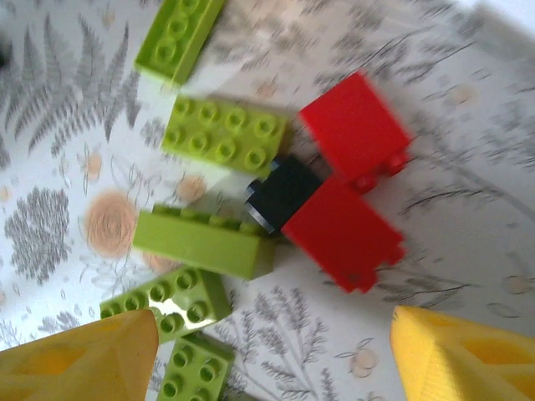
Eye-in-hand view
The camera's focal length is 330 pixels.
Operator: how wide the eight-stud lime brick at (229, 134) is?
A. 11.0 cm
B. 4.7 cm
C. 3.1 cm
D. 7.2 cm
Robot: C
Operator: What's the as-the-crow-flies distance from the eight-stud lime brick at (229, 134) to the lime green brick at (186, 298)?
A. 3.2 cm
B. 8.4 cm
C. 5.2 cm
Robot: B
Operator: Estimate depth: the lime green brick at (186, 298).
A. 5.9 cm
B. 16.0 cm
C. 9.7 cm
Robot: B
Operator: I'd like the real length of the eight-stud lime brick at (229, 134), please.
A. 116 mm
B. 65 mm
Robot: B
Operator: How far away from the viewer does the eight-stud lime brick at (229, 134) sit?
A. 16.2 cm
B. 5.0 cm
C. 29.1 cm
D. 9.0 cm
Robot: A
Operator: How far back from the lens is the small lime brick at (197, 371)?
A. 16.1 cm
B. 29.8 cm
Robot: A
